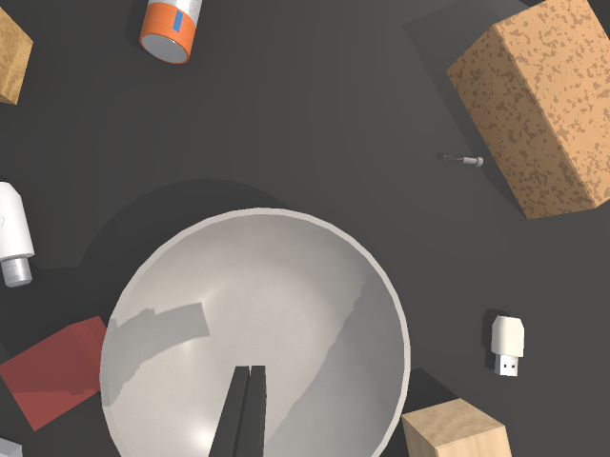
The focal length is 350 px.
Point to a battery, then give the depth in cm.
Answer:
[170, 29], 18.1 cm

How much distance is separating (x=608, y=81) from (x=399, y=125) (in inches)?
4.52

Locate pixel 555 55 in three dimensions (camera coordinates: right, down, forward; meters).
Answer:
(0.138, -0.096, 0.192)

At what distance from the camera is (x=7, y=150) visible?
185mm

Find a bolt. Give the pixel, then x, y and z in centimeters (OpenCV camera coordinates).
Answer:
(464, 160), at (10.3, -4.4, 22.3)

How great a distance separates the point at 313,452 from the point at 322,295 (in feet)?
0.26

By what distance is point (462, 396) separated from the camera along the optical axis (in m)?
0.21

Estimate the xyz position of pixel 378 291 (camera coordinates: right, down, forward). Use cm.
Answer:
(3.7, 3.2, 17.6)

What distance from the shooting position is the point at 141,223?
19.2 cm

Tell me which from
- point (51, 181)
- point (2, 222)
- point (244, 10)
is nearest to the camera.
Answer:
point (2, 222)

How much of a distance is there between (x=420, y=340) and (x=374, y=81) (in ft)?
0.54

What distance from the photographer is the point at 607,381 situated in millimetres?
228

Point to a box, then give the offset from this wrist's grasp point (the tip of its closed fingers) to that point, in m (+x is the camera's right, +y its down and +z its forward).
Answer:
[543,105], offset (0.152, -0.133, 0.038)

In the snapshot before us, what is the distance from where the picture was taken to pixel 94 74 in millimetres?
197

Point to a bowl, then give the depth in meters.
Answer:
(256,315), 0.193 meters

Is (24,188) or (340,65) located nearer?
(24,188)

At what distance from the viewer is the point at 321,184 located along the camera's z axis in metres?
0.21

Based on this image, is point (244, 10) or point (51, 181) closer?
point (51, 181)

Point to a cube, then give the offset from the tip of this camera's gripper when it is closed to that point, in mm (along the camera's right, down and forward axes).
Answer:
[56,371], offset (-84, -4, 1)

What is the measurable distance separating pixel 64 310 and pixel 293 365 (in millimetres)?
124

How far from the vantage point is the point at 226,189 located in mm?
202

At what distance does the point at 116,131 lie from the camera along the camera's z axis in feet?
0.64

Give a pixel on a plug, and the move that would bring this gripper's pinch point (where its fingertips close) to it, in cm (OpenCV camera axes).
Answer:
(13, 238), offset (-11.8, -6.1, 1.9)
